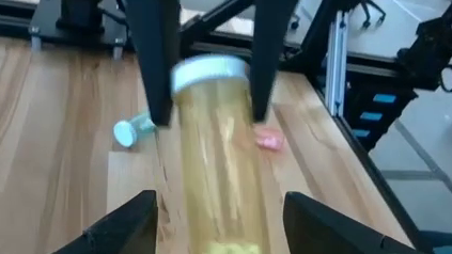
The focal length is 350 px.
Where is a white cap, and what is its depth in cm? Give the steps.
Pixel: (125, 135)
Endpoints: (115, 124), (134, 143)
Size in the image = √((134 − 115)² + (143 − 124)²) = 27 px
Real size ≈ 2.7 cm
Depth = focal length × real size / size in the image = 350 × 2.7 / 27 = 35.0 cm
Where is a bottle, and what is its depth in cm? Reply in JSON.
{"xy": [222, 184], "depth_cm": 10.1}
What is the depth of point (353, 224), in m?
0.08
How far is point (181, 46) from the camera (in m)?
0.50
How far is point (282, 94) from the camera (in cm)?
50.8
